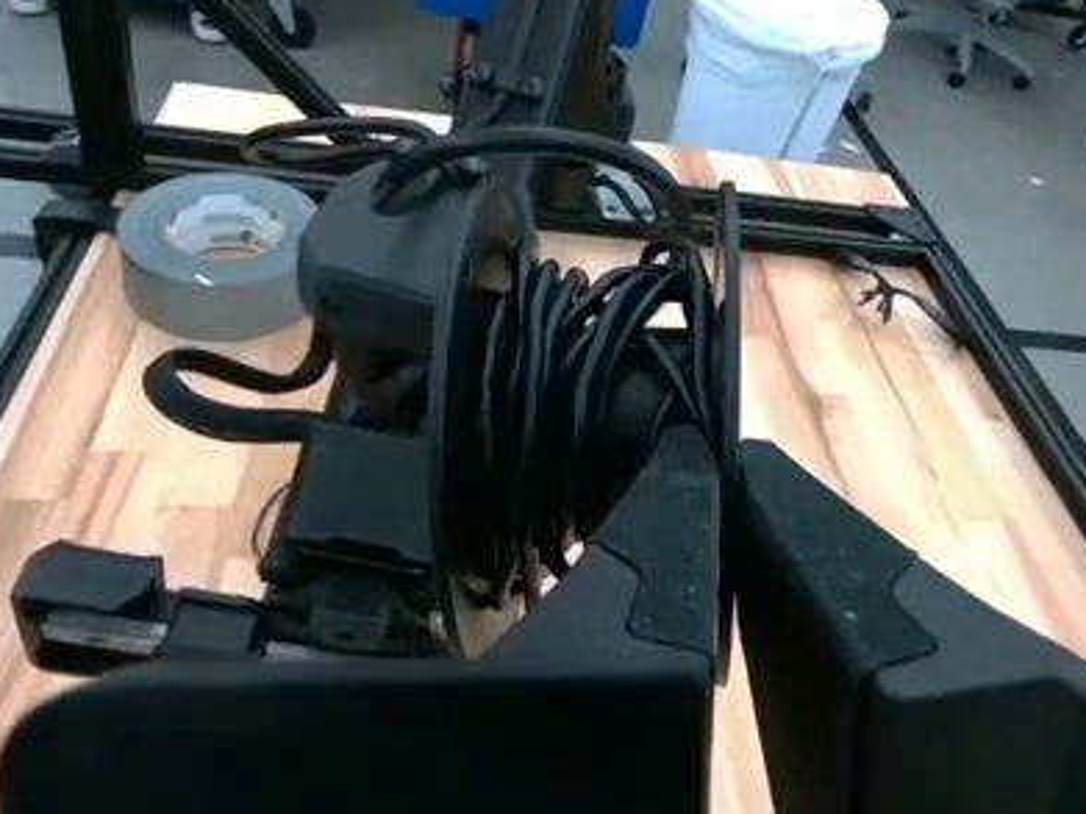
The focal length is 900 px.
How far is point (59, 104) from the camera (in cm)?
204.5
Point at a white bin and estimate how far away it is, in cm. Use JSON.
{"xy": [787, 31], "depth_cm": 183.0}
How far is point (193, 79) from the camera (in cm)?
225.3
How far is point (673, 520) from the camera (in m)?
0.080
